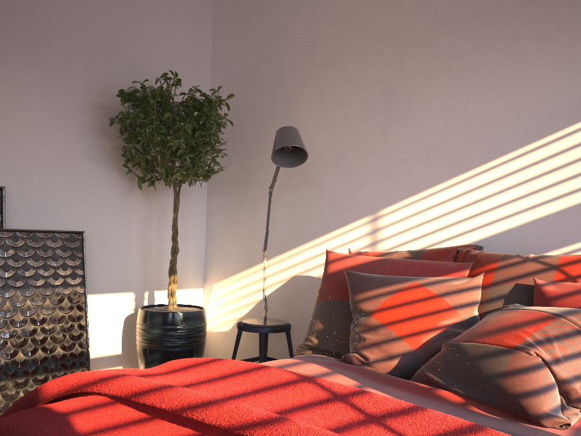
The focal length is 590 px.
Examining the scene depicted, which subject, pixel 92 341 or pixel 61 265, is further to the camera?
pixel 92 341

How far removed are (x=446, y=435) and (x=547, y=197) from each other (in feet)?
6.02

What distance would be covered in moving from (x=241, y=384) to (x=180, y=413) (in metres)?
0.32

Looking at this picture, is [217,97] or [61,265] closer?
[61,265]

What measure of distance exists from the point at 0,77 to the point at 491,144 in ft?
8.76

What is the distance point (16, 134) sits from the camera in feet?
11.2

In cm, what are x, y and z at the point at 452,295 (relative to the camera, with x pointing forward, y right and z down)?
(244, 68, 32)

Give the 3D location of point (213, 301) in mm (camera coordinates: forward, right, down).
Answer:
(4358, -571, 617)

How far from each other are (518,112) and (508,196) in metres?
0.41

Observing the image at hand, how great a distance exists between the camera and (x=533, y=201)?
9.32ft

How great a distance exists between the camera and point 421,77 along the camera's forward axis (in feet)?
10.8

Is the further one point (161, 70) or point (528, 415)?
point (161, 70)

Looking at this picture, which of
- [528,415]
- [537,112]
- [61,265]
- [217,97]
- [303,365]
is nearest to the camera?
[528,415]

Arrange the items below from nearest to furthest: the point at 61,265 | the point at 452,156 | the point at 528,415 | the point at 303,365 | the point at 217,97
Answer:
the point at 528,415 < the point at 303,365 < the point at 452,156 < the point at 61,265 < the point at 217,97

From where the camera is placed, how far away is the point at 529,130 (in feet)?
9.44

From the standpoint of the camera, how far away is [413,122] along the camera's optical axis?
3.31 meters

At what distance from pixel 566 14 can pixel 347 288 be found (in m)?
1.65

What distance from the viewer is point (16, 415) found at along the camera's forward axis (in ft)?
5.64

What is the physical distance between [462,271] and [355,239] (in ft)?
3.17

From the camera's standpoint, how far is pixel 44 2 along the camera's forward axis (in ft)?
11.6

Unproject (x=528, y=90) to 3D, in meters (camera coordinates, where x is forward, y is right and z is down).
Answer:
(2.89, 1.16, -0.62)

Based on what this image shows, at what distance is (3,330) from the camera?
3.12m

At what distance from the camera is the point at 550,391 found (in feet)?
5.57
